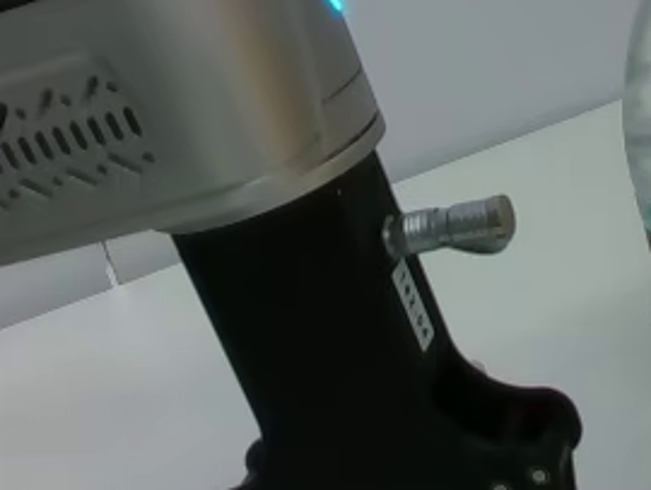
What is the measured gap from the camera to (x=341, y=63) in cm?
27.4

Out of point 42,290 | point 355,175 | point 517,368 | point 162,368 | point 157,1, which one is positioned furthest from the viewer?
point 42,290

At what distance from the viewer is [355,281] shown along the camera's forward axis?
29.7 cm

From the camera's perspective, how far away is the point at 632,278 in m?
0.625

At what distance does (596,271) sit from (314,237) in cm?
37.4

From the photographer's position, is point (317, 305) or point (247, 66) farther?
point (317, 305)

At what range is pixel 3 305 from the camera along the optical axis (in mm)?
843

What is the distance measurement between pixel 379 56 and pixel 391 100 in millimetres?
27

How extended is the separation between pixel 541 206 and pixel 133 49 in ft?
1.752

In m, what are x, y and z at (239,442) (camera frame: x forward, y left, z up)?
(0.585, 0.033, -0.078)

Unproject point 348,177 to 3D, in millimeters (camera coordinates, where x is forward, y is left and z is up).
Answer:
(290, -4, 13)

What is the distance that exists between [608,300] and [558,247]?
0.087m

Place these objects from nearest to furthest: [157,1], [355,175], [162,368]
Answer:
[157,1]
[355,175]
[162,368]

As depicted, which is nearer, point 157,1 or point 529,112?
point 157,1

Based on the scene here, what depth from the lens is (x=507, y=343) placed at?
600mm

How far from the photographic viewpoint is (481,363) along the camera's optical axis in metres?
0.588

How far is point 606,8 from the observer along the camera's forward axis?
0.900 meters

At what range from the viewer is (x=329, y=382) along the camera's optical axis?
30.9 cm

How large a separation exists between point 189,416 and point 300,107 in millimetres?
392

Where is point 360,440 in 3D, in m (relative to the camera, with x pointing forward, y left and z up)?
(0.314, -0.008, -0.042)

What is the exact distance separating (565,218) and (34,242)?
0.491 m

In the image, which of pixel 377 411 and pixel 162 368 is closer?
pixel 377 411

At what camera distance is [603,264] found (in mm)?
654
